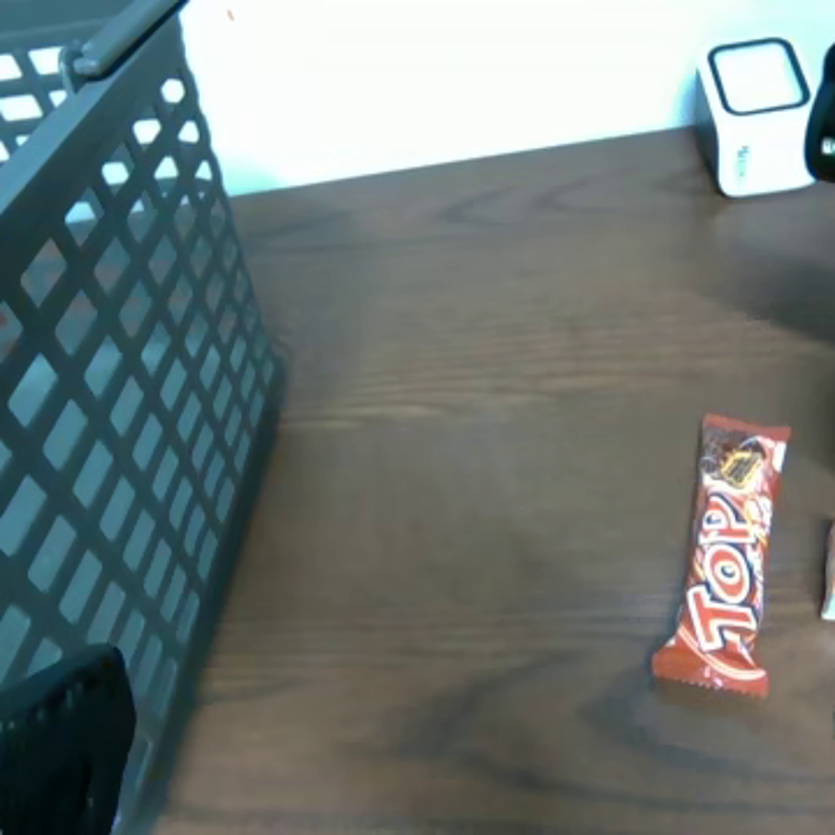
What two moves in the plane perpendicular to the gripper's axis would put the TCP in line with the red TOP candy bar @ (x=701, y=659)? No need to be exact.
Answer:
Move 4 in to the right and 8 in down.
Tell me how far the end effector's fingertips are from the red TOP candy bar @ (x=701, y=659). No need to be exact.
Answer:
The gap is 12 in.
